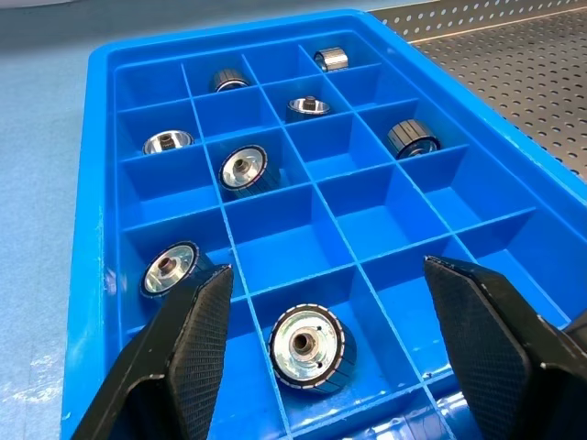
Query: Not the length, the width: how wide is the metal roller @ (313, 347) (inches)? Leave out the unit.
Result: 1.5
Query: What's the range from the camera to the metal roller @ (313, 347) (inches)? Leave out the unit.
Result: 6.0
